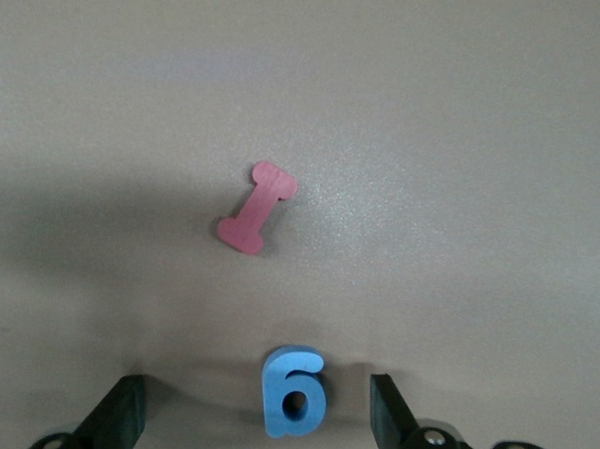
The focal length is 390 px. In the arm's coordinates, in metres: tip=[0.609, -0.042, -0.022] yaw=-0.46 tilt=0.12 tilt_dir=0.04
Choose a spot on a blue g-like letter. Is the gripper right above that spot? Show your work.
Blue g-like letter: pixel (291, 368)
Spot straight below the gripper: (257, 381)
Offset right in the image ≈ 0.011 m
Offset up in the image ≈ 0.014 m
Image right, in the arm's axes = (cos(yaw), sin(yaw)) = (cos(-0.46), sin(-0.46)) = (0.896, -0.444)
Image up, in the arm's axes = (-sin(yaw), cos(yaw)) = (0.444, 0.896)
Move = offset right × image right + offset up × image up = 0.011 × (0.896, -0.444) + 0.014 × (0.444, 0.896) = (0.016, 0.008) m
Target = tip + move = (0.609, -0.042) + (0.016, 0.008) = (0.625, -0.034) m
Length of the move = √(0.016² + 0.008²) = 0.018 m
Lined up (within 0.02 m)? 0.018 < 0.02, so yes
